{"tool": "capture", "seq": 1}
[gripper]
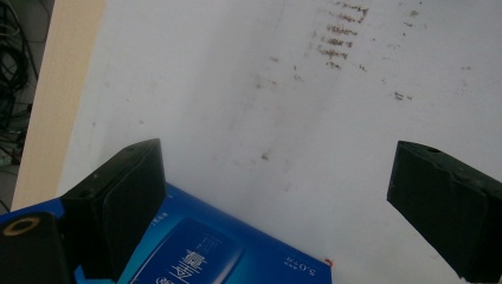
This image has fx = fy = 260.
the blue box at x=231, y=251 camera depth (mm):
233
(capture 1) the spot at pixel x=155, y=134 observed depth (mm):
306
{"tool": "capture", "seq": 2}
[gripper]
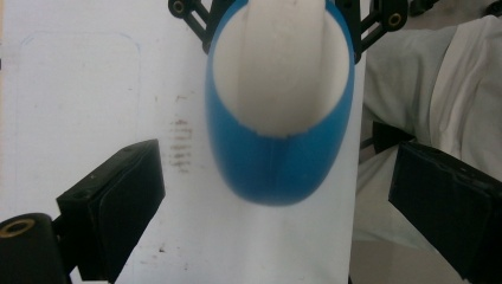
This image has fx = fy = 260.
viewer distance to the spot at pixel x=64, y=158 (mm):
360
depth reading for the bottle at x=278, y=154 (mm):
76
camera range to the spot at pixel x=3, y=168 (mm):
367
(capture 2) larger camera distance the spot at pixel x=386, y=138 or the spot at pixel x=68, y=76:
spot at pixel x=386, y=138
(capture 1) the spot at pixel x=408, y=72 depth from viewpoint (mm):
239
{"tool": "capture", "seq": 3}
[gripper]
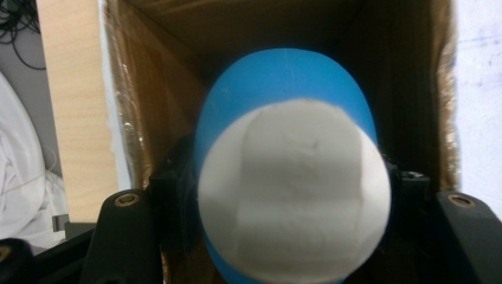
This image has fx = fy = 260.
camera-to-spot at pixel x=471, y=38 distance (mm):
212
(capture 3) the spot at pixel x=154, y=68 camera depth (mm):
106
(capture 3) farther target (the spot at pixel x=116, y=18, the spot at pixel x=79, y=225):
spot at pixel x=79, y=225
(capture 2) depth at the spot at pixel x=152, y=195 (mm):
88
